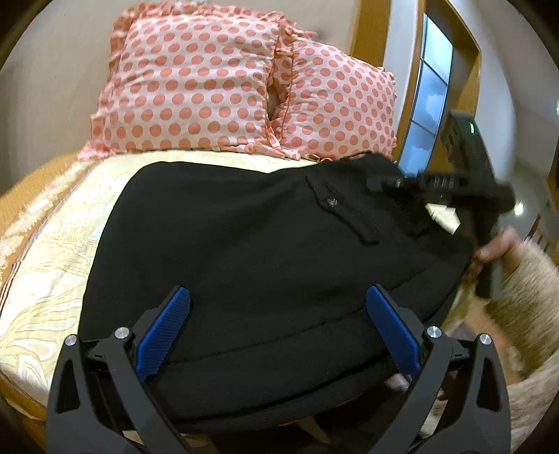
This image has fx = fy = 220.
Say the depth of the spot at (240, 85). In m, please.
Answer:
0.413 meters
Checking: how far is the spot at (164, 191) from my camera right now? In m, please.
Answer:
0.167 meters
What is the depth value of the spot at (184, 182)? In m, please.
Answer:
0.182 meters
